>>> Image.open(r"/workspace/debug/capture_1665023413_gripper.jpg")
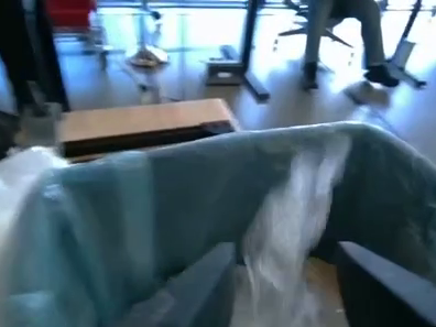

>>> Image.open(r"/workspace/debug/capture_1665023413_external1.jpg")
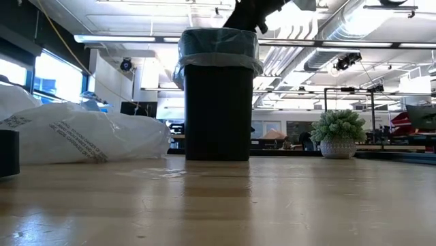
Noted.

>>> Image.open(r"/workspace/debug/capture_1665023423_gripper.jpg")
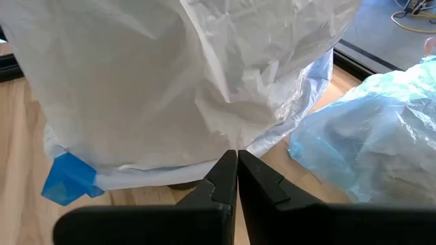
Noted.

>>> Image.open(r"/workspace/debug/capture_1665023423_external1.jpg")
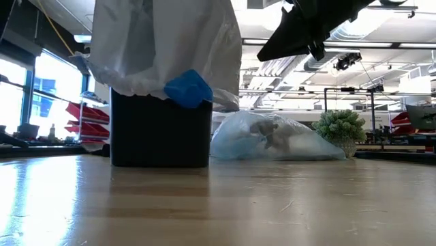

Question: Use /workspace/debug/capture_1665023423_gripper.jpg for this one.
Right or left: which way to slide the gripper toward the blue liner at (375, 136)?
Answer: right

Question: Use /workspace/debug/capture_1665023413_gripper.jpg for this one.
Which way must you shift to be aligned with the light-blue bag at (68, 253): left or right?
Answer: left

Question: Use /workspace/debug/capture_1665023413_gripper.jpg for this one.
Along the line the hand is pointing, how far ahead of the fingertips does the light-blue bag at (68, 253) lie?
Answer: 5.2 cm

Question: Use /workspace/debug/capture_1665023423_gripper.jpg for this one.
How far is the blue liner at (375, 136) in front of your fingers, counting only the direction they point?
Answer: 10.8 cm

